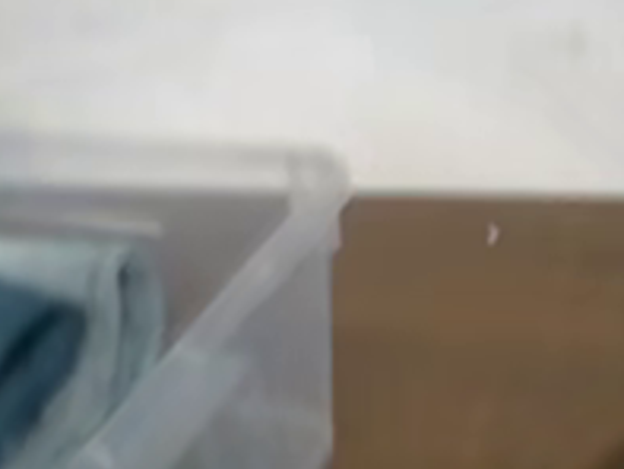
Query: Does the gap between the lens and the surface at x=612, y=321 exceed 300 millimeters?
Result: Yes
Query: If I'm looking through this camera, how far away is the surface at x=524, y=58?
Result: 624 millimeters
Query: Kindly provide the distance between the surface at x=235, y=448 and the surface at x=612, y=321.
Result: 233 millimeters
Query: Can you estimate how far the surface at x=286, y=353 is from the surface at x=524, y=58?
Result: 295 millimeters
